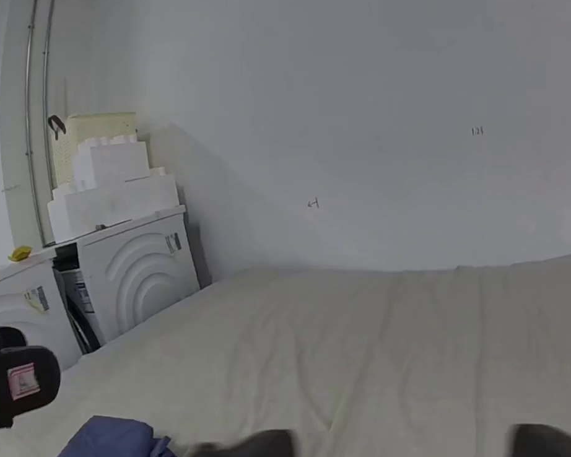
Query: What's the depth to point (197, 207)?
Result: 67.7 in from the camera.
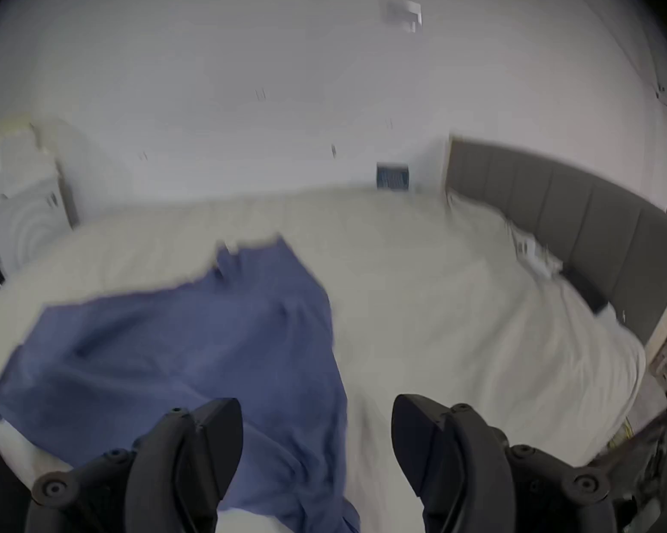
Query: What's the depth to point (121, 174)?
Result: 36.9 in from the camera.
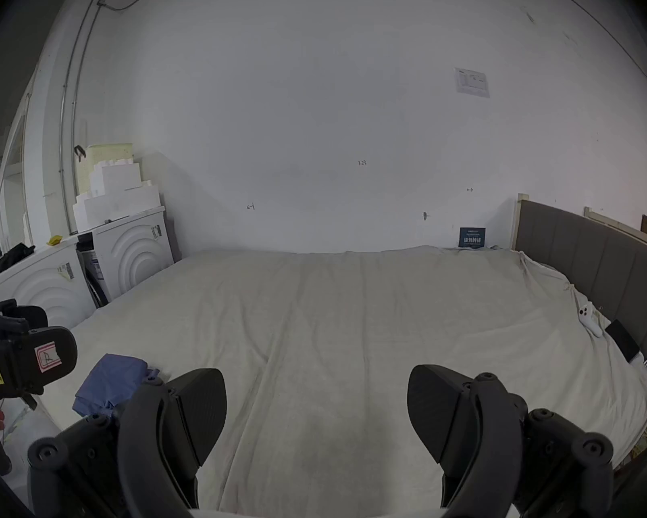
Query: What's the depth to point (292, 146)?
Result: 44.8 in from the camera.
